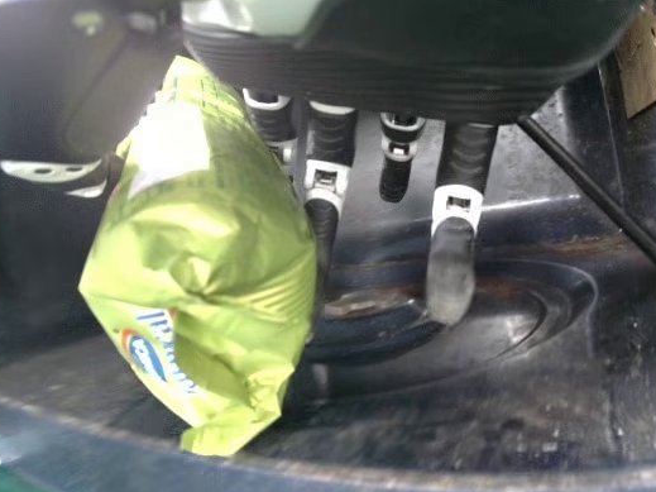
| estimated 3D distance, point (602, 448) to point (606, 306) | 9.3 centimetres |
| point (365, 395)/point (75, 294) farther from lens | Point (75, 294) |
| estimated depth of point (178, 487) | 10.9 centimetres |
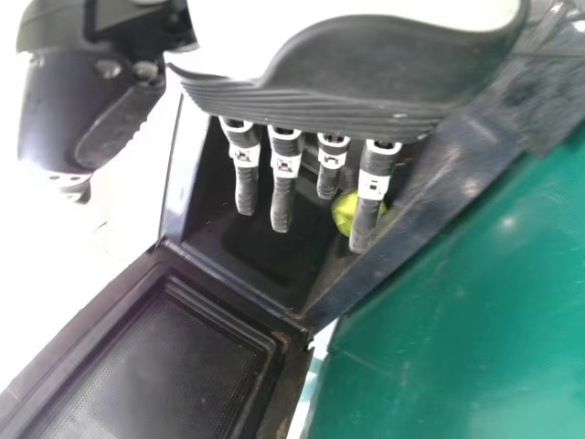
| estimated 3D distance, point (183, 153) to point (522, 375) | 32.4 centimetres |
| point (422, 400)/point (183, 153) farther from lens | Point (183, 153) |
| estimated depth of point (551, 273) | 14.1 centimetres |
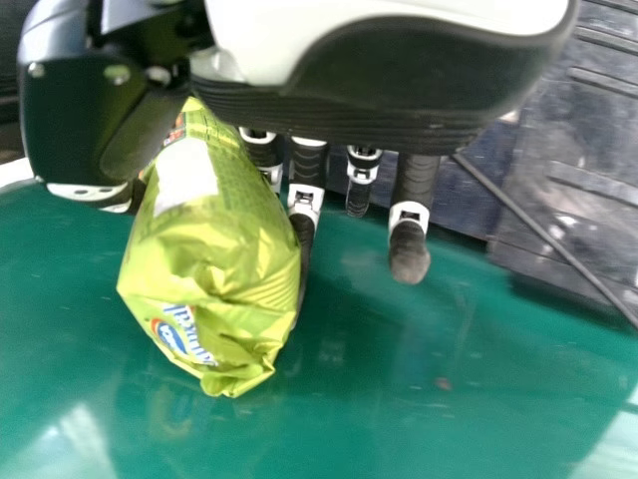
| estimated 3D distance, point (586, 292) to point (503, 404) | 7.8 centimetres |
| point (474, 164)/point (503, 404) farther from lens | Point (474, 164) |
| estimated depth of point (613, 332) | 14.3 centimetres |
